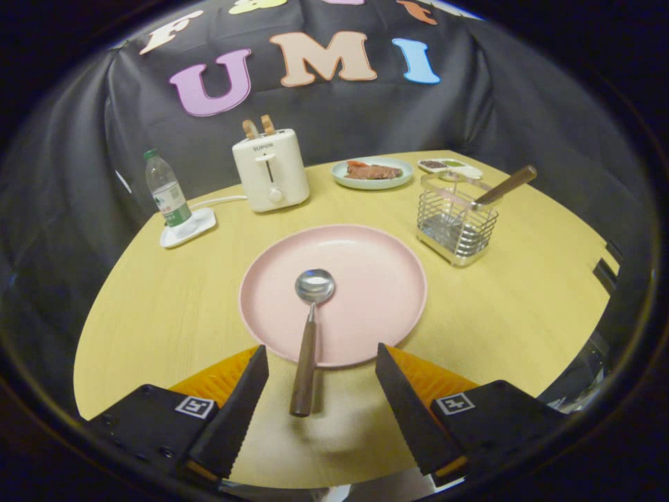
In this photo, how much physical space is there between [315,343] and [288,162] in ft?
1.174

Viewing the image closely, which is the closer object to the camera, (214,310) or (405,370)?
(405,370)

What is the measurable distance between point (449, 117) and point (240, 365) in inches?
41.22

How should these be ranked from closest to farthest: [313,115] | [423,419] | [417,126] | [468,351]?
[423,419] < [468,351] < [313,115] < [417,126]

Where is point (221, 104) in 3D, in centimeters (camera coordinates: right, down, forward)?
(-36.9, -57.7, 54.1)

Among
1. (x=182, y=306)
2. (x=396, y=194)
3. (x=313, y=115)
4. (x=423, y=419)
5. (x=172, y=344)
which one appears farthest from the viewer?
(x=313, y=115)

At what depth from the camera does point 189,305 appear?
0.272 metres

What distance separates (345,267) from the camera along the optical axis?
0.299 meters

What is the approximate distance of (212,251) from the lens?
0.377 m

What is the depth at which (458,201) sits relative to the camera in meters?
0.226

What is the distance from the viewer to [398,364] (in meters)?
0.112

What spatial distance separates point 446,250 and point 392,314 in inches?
5.01

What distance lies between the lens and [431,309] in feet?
0.765

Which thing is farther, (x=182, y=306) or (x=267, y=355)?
(x=182, y=306)

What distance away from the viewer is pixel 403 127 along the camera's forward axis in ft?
2.333

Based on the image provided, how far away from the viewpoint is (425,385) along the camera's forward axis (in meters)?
0.086

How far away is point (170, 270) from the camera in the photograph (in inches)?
13.43

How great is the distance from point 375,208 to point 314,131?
478 millimetres

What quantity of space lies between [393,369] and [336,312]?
0.452ft

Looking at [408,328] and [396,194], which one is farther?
[396,194]

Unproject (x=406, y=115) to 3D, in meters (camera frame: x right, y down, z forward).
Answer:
(0.274, -0.582, 0.677)

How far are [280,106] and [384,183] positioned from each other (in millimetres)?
500

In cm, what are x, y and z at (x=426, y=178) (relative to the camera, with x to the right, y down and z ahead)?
(12.2, -11.2, 27.3)
